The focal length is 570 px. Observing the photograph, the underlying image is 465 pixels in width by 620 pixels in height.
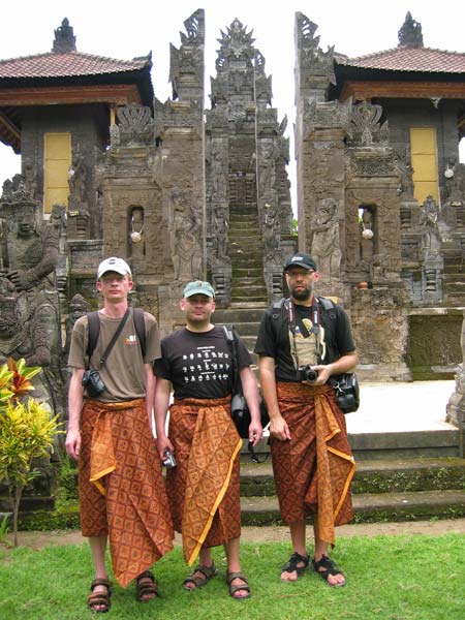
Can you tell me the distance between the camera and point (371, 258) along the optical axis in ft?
37.5

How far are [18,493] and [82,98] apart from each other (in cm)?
1849

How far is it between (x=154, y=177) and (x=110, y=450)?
9100 mm

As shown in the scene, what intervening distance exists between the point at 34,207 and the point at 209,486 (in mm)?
3073

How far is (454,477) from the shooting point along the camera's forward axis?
163 inches

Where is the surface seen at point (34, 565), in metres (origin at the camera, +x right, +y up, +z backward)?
(-1.09, -1.41, -3.17)

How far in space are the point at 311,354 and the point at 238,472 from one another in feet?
2.35

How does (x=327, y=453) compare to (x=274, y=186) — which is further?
(x=274, y=186)

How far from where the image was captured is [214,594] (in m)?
2.81

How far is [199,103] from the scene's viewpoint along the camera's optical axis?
37.4 ft

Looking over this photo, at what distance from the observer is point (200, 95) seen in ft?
37.7

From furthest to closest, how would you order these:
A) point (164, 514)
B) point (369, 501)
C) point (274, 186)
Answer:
point (274, 186)
point (369, 501)
point (164, 514)

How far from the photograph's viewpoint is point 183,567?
124 inches

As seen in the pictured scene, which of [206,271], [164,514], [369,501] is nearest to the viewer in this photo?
[164,514]

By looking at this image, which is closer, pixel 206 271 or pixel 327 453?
pixel 327 453

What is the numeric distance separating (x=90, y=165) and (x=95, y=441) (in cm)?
1871

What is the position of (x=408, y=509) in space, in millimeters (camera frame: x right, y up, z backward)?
(1192, -1353, -3887)

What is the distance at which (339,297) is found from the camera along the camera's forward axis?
9.29 m

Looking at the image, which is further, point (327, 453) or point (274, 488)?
point (274, 488)

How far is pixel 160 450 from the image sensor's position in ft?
9.62

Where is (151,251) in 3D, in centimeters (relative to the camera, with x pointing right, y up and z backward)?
(-159, 115, -1128)

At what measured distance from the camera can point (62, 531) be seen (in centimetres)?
375

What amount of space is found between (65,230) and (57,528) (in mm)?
13040
